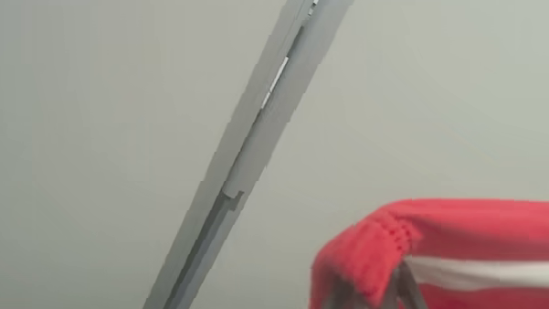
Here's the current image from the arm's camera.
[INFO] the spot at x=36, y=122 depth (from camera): 55.9 cm
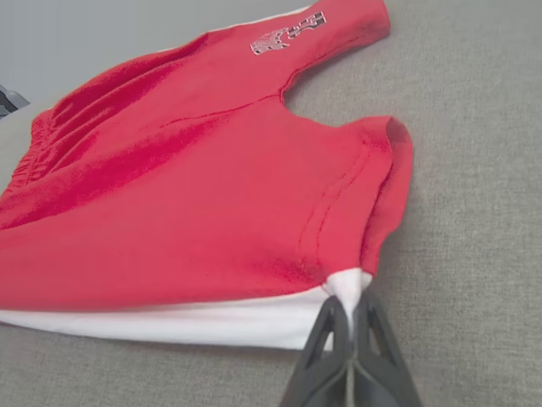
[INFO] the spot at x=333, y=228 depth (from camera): 16.2 cm
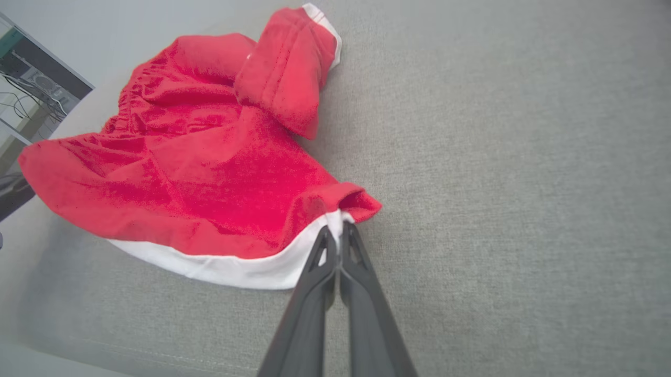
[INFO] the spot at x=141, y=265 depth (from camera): 19.2 cm
